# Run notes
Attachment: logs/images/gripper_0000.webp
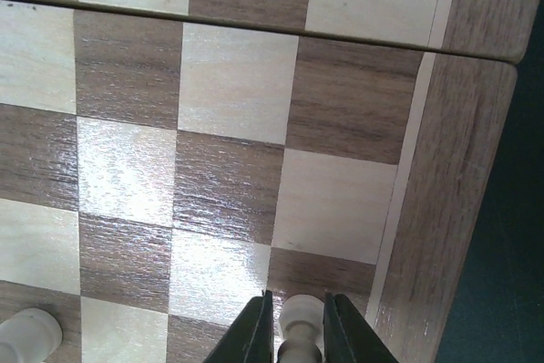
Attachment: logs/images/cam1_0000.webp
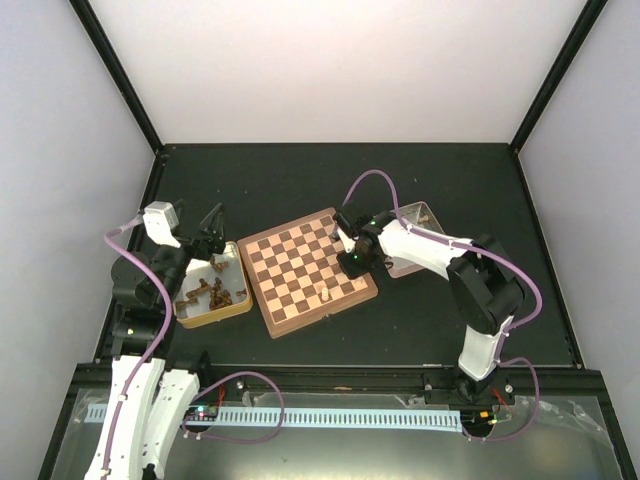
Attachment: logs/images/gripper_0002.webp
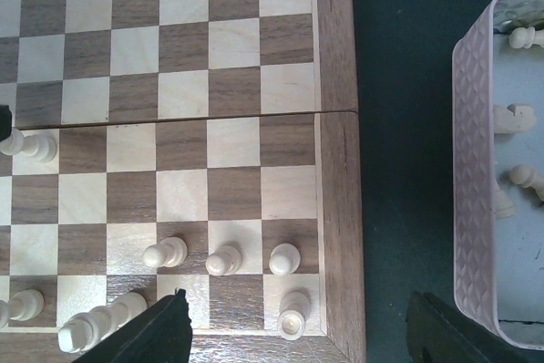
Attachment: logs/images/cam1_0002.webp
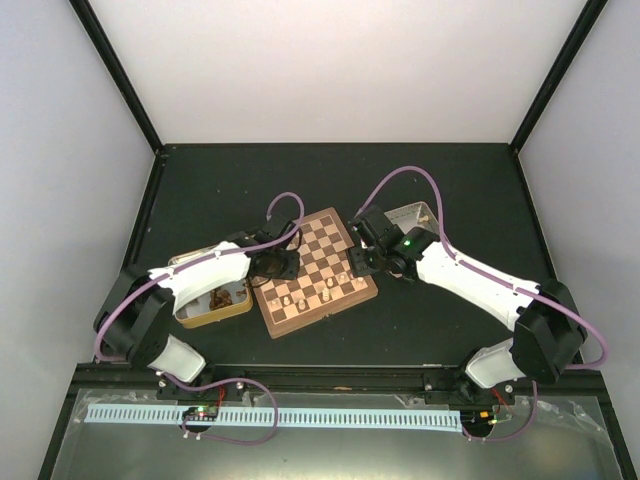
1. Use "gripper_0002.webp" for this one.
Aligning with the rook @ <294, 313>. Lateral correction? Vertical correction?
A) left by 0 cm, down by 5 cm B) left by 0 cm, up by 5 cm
A
